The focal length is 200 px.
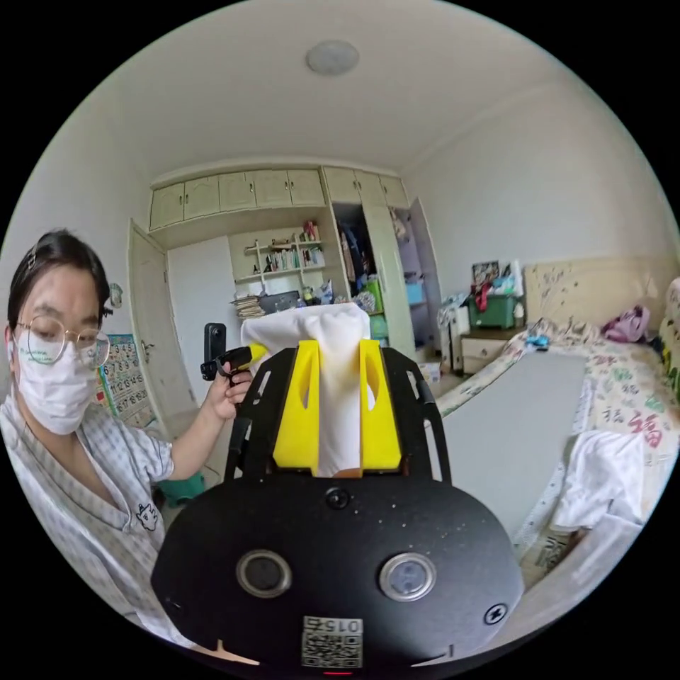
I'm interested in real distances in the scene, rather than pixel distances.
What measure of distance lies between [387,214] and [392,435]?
275.6 centimetres

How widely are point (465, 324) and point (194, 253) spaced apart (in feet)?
10.423

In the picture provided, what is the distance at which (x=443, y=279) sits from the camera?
7.160 ft

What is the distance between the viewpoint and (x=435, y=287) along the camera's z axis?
2.335 m

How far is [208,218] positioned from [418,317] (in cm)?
283.9

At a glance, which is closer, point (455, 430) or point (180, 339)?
point (455, 430)

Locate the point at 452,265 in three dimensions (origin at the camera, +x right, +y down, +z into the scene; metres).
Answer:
(1.306, -0.918, 2.023)

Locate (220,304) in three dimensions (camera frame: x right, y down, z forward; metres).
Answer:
(-1.443, -0.463, 2.112)

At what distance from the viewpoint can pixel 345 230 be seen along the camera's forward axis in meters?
2.092

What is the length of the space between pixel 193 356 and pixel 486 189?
378.5 centimetres

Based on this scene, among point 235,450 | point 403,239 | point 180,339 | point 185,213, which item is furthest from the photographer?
point 403,239

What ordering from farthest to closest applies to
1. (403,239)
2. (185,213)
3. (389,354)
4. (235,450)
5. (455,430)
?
(403,239)
(185,213)
(455,430)
(389,354)
(235,450)

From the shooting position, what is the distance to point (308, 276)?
243.0 centimetres

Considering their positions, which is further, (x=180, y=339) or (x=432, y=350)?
(x=432, y=350)

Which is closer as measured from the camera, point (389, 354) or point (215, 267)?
point (389, 354)

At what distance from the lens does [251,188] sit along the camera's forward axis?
1.629 m

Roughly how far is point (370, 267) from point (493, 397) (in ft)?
6.555

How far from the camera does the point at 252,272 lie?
218.8cm

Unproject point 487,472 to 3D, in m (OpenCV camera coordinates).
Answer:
(0.345, 0.301, 0.333)

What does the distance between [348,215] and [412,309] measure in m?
1.506

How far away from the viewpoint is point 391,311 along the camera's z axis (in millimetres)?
2296

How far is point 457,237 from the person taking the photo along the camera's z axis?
184.9 centimetres

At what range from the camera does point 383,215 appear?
216.6 cm
